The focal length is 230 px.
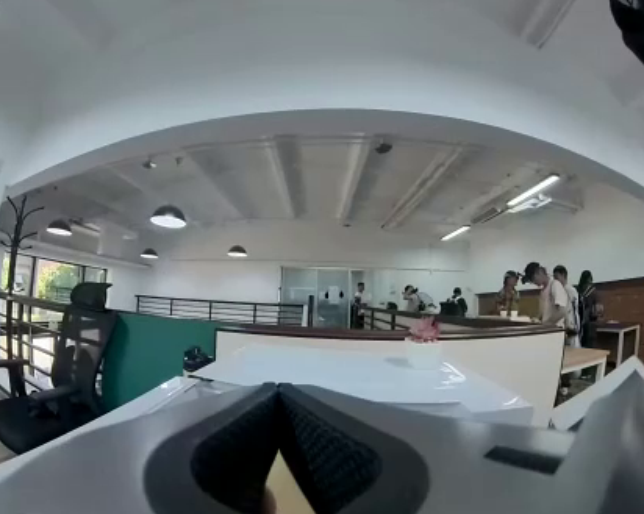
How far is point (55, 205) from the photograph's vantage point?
2.77m

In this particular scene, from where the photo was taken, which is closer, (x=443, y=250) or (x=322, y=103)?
(x=322, y=103)

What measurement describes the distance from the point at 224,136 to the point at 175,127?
1.013 feet

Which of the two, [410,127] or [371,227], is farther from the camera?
[371,227]

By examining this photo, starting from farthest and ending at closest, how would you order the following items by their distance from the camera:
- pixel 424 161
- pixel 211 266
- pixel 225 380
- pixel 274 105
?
pixel 211 266 > pixel 424 161 > pixel 274 105 > pixel 225 380

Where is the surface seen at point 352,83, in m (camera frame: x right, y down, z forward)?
(0.213, -1.005, 1.237)

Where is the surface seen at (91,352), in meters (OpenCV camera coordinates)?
(-1.108, 0.468, 0.757)

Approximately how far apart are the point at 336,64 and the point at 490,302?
5025 mm

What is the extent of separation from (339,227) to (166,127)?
4188 millimetres

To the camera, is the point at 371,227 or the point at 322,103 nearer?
the point at 322,103

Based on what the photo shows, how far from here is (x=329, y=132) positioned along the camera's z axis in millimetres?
1382

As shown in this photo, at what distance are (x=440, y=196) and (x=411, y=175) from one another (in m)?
0.84

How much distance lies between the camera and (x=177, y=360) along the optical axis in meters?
0.85

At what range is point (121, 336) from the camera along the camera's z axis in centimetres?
84.6

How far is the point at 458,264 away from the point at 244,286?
4.64 meters

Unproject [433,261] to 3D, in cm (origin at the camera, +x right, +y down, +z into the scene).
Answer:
(240.9, 8.2, 503.3)

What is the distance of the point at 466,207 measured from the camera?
463.3 cm

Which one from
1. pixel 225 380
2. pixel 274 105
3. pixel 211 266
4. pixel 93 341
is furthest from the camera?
pixel 211 266

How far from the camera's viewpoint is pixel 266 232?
5029 mm

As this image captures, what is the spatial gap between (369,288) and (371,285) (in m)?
0.07

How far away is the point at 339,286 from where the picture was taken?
5042mm

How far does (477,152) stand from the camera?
3.25 meters

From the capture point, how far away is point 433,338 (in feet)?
1.25
